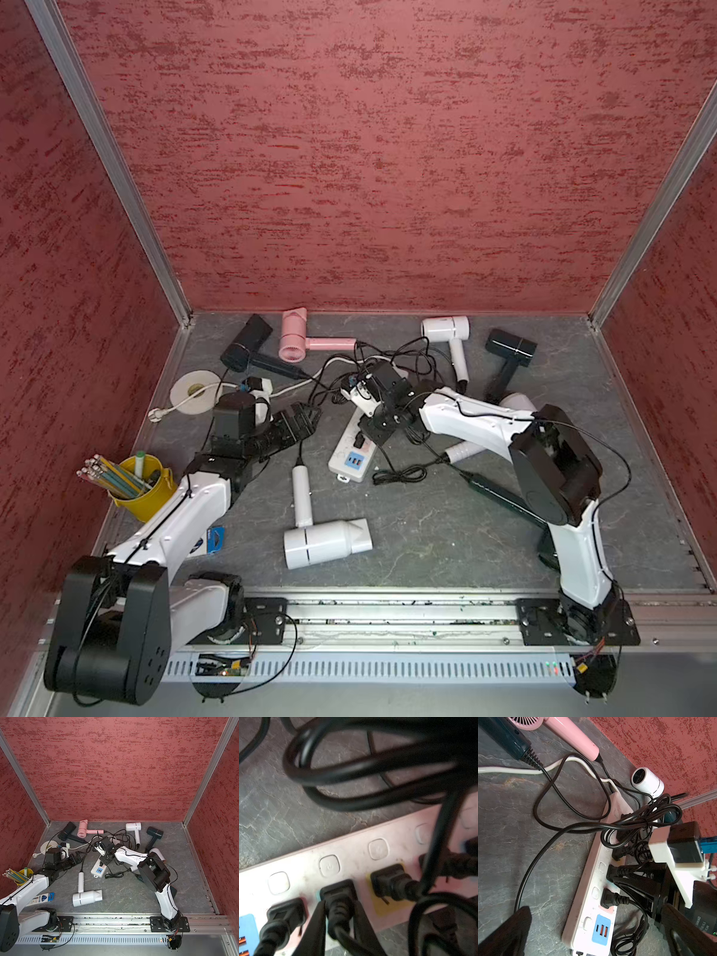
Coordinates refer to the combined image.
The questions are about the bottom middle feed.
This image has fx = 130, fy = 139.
> What's the fingertip-to-target distance if the target is the white power strip near (337, 862)? [m]
roughly 0.033 m
> Quick one: in the hand's frame, is the black plug near (338, 893) up or down from the tool line, and how far? [m]
up: 0.010 m
> Compute the depth of the black plug near (338, 893) in camera coordinates. [m]
roughly 0.096 m
